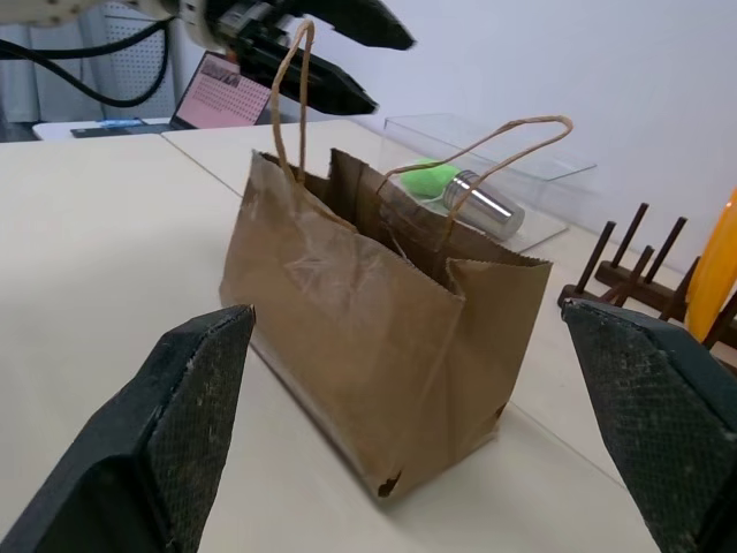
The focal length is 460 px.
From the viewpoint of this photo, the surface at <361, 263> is 8.8 inches away.
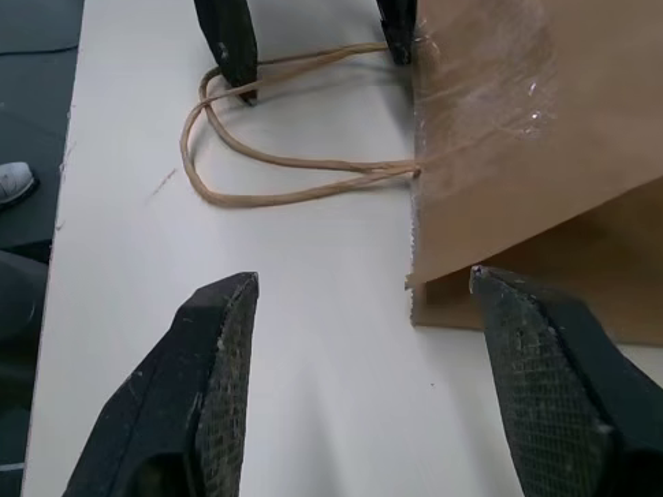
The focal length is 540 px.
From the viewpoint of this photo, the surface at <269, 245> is 7.8 inches away.
